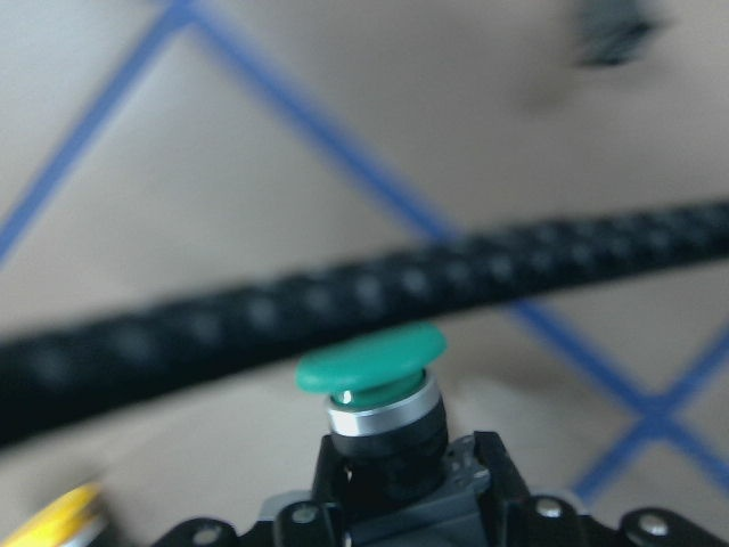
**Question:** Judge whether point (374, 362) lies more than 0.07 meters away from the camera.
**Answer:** yes

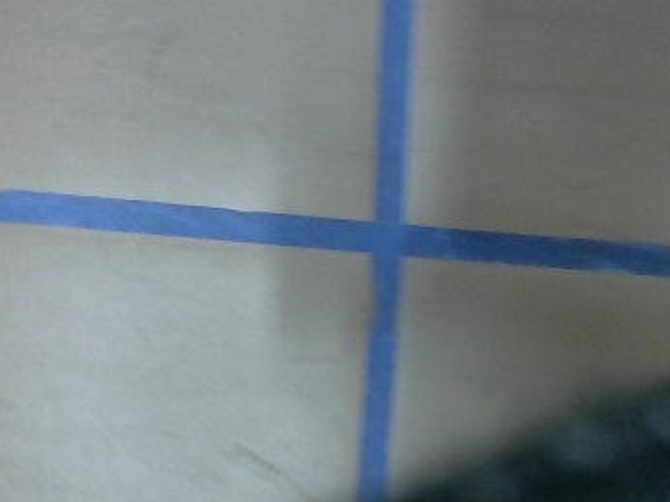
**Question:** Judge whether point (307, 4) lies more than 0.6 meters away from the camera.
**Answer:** no

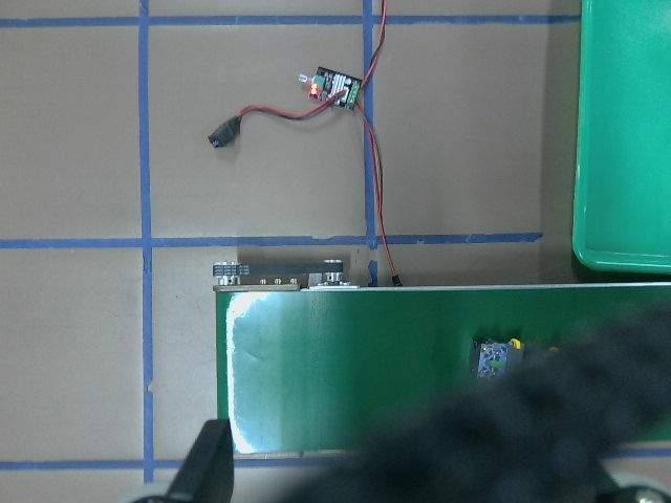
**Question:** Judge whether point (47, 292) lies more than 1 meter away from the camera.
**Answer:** no

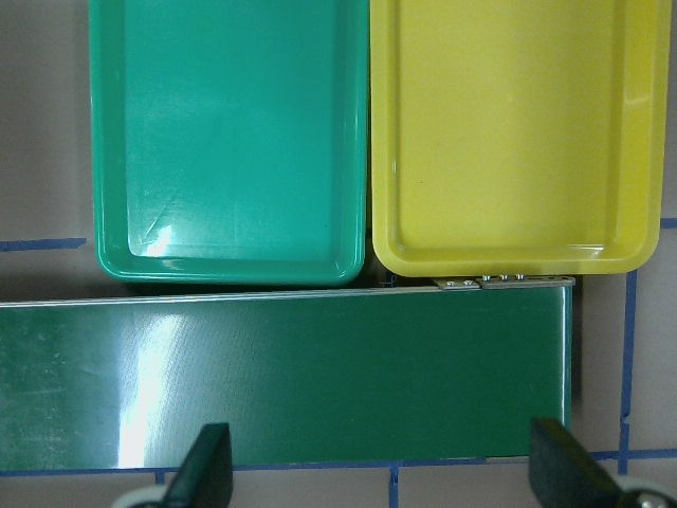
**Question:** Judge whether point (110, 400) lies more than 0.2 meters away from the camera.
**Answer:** yes

